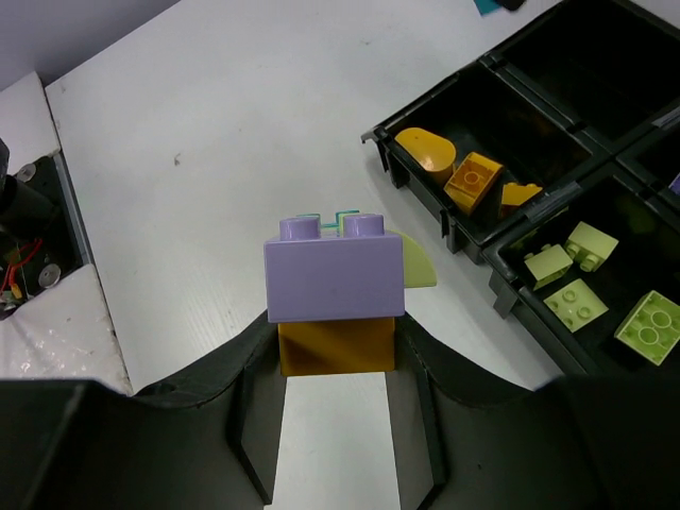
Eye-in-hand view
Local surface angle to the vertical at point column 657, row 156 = 13°
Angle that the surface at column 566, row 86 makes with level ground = 1°
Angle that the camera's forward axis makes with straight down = 25°
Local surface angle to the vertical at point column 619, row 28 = 0°
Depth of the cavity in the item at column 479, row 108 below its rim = 0.076 m
